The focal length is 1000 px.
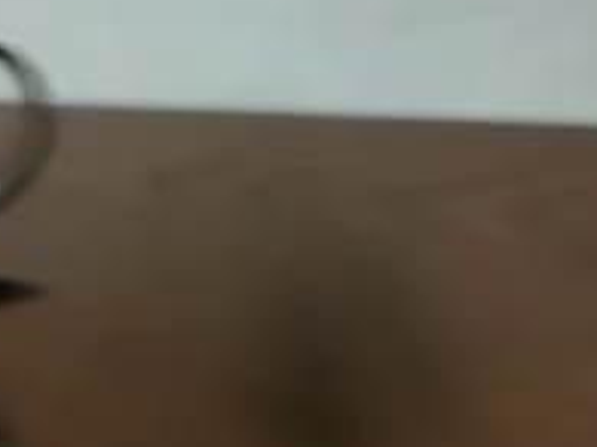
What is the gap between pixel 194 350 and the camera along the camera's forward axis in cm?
58.6

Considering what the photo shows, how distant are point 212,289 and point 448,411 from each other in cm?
19.6

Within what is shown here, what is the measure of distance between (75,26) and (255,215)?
295 mm

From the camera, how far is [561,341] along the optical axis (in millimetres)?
505

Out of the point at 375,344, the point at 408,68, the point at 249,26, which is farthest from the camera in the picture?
the point at 249,26

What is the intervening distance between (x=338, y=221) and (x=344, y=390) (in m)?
0.157

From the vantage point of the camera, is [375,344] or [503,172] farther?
[503,172]

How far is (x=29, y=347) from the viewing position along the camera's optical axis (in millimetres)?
634

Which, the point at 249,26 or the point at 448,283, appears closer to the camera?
the point at 448,283

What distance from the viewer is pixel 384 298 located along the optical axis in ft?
1.891

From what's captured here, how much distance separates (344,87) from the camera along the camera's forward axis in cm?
76.8

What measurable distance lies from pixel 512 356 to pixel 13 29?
0.596 meters

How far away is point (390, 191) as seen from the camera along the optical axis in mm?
668

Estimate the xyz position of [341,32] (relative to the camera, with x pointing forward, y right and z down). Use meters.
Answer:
(0.740, 0.034, -0.142)

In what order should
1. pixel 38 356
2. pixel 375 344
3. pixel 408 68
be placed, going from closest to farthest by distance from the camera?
pixel 375 344 < pixel 38 356 < pixel 408 68

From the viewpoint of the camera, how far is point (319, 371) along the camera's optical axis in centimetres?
54.0

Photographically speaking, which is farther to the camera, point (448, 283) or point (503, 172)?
point (503, 172)

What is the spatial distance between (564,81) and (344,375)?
0.895ft

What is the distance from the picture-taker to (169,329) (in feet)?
1.998

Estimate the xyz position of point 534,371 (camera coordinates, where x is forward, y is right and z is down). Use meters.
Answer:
(0.492, 0.120, 0.075)

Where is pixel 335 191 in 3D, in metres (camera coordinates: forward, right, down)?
(0.687, 0.028, -0.022)

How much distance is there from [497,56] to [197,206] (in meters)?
0.234

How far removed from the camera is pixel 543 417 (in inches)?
18.32
